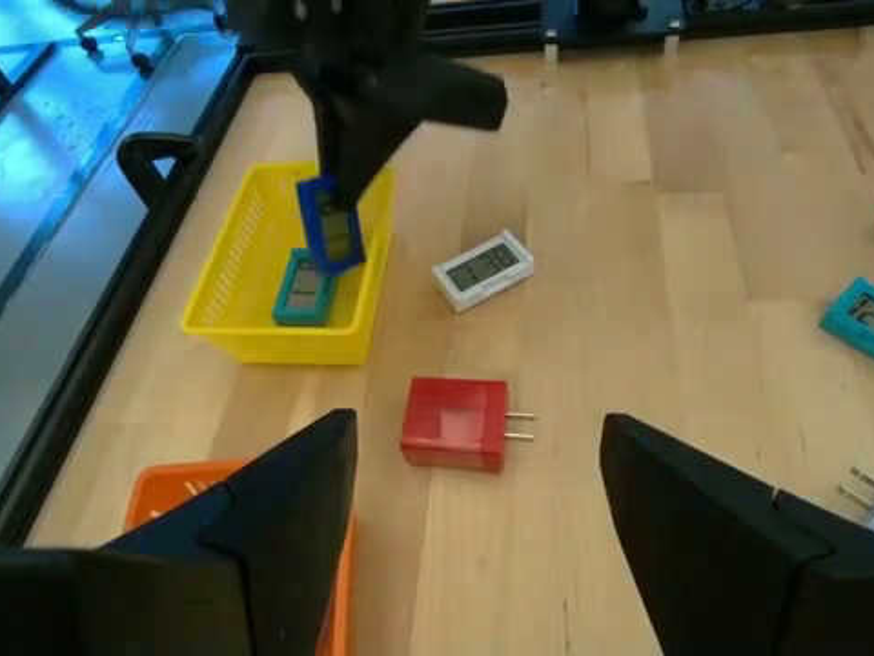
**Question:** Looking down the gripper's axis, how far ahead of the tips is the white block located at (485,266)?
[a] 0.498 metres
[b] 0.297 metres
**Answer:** b

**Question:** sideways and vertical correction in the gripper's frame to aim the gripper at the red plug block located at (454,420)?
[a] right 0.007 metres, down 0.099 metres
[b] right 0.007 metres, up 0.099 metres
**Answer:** a

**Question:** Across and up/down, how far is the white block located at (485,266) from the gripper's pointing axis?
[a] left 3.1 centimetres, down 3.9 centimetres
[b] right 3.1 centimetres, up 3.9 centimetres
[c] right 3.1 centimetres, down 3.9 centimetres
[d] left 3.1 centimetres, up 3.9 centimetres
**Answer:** c

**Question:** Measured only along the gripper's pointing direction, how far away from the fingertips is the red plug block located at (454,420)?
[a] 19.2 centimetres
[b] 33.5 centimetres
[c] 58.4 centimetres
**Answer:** a

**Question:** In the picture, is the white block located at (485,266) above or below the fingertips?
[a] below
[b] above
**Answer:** b

